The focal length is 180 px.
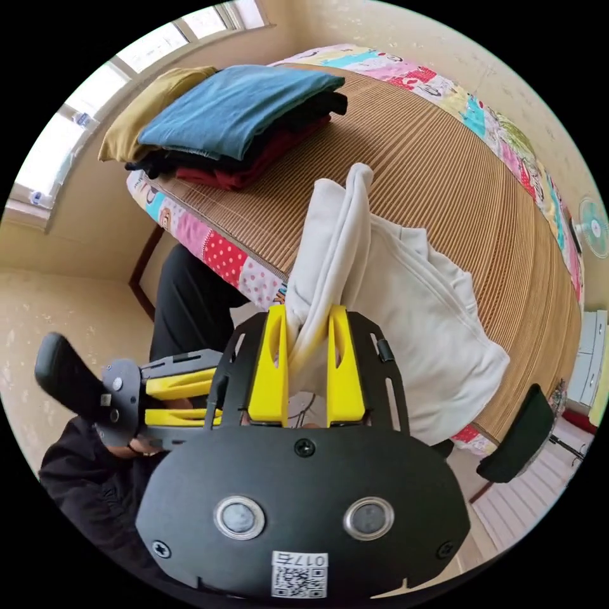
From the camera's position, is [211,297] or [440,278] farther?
[211,297]

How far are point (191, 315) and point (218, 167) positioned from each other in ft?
1.025

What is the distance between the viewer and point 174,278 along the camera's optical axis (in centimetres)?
33.4

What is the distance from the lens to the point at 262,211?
1.013 ft

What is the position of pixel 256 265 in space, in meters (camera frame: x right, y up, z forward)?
(-0.089, 0.082, 0.314)

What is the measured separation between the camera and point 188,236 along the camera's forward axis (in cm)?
33.4

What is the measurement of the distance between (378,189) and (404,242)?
127 millimetres

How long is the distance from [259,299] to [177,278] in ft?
0.669

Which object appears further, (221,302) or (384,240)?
(221,302)

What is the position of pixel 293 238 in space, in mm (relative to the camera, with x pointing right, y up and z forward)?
(-20, 128, 301)

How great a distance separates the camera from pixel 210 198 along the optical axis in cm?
32.2

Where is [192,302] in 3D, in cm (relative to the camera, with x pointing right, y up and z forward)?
(-23.7, 1.6, 33.3)

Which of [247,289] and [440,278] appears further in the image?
[247,289]

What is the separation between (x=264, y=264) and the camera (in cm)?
31.2

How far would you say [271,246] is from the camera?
30.4cm

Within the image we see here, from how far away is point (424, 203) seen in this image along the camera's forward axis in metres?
0.277

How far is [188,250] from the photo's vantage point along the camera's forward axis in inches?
14.07

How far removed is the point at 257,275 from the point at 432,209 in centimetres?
38.3

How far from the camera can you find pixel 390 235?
9.91 inches

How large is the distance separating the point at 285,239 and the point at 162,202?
0.394 metres

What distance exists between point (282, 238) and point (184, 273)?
0.237 meters
